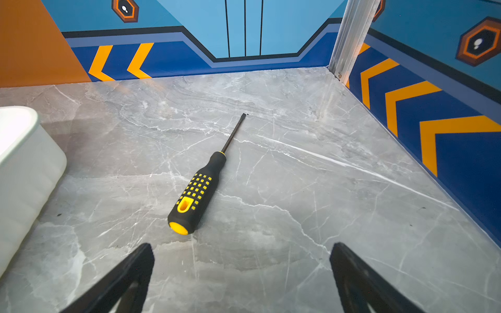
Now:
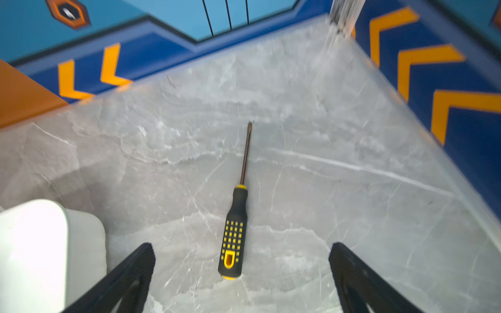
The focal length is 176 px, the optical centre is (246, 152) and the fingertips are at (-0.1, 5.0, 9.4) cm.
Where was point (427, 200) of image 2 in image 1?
[419, 205]
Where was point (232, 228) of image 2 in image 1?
[198, 179]
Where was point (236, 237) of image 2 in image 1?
[199, 187]
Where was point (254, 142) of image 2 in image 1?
[244, 127]
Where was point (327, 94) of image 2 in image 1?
[319, 107]
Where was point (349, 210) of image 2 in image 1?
[331, 199]
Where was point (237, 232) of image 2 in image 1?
[203, 183]
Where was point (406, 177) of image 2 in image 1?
[395, 181]
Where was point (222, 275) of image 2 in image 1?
[171, 222]
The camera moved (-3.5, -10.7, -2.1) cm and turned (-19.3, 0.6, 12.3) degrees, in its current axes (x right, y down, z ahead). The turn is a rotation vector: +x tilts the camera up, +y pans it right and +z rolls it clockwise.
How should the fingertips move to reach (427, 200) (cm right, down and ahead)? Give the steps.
Match in image 1: (419, 205)
Lens distortion: small
Without the rotation = (419, 205) rotated by (19.3, -0.6, -12.3) degrees = (415, 108)
Shift in y = 108 − 200 = -92 px
Pixels from centre = 108 − 152 = -44 px
Depth = (focal length × move down − pixels from centre × move ahead) / shift = (176 × (-10.7) − (-44) × (-2.1)) / (-92) = (-1883.2 − 92.4) / (-92) = -1975.6 / (-92) = 21.5 cm
Right of the camera ≈ 22.3 cm
Down from the camera ≈ 5.5 cm
Offset = (right, down, depth) − fingertips = (22.3, 5.5, 21.5) − (-0.1, 5.0, 9.4) = (22.4, 0.5, 12.1) cm
Would the fingertips close on that exact spot? no
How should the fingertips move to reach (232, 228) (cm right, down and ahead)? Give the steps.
Match in image 1: (198, 179)
Lens distortion: small
Without the rotation = (198, 179) rotated by (19.3, -0.6, -12.3) degrees = (197, 129)
Shift in y = 129 − 228 = -99 px
Pixels from centre = 129 − 152 = -23 px
Depth = (focal length × move down − pixels from centre × move ahead) / shift = (176 × (-10.7) − (-23) × (-2.1)) / (-99) = (-1883.2 − 48.3) / (-99) = -1931.5 / (-99) = 19.5 cm
Right of the camera ≈ -1.6 cm
Down from the camera ≈ 7.9 cm
Offset = (right, down, depth) − fingertips = (-1.6, 7.9, 19.5) − (-0.1, 5.0, 9.4) = (-1.5, 2.9, 10.1) cm
Would the fingertips close on that exact spot? no
